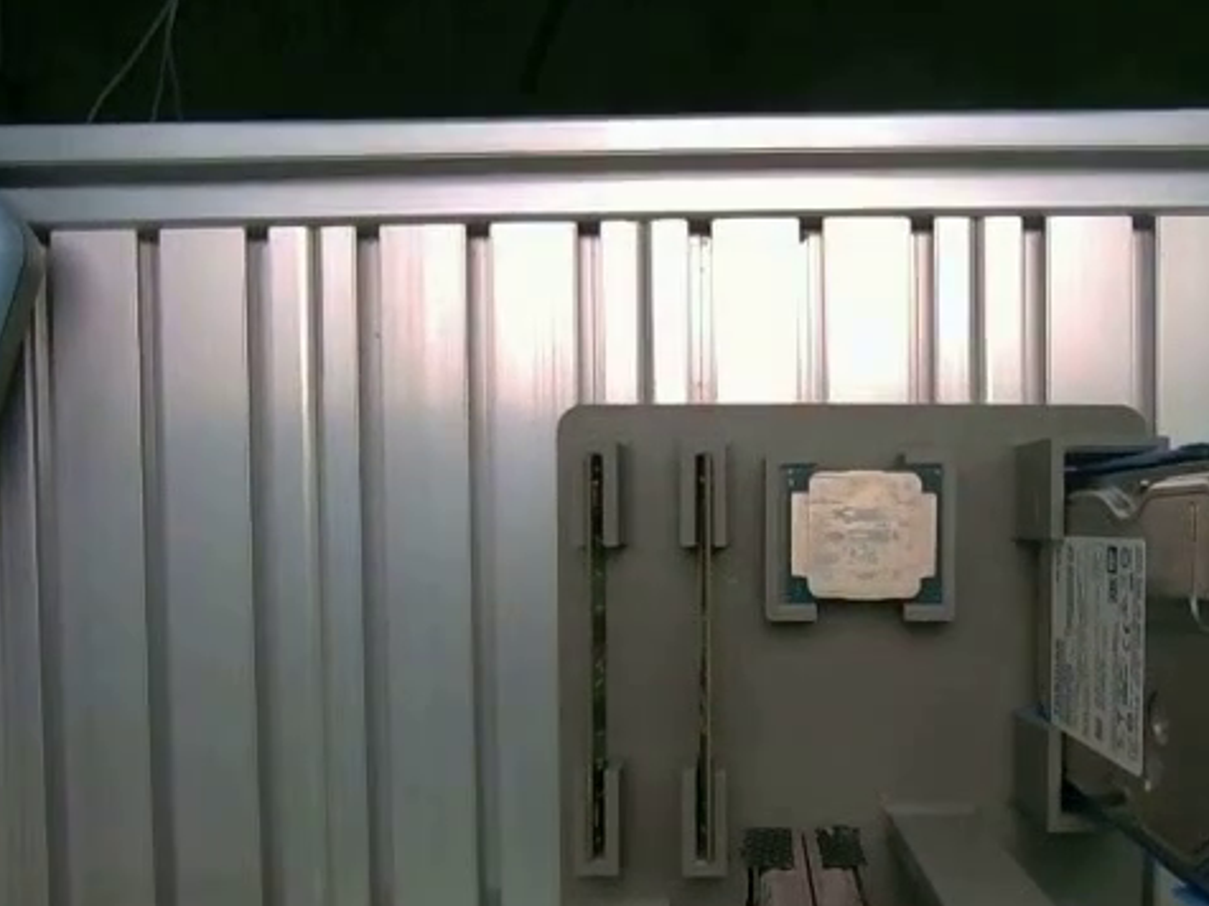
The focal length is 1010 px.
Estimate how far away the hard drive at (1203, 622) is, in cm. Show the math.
True size ≈ 10.2 cm
Edges: (1203, 454), (1203, 894)
Apparent size = 894 - 454 = 440 px
Distance = focal length * true size / apparent size = 1010 * 10.2 / 440 = 23.4 cm
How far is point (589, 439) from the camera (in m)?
0.353
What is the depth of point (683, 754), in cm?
35.2
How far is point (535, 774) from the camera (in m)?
0.359
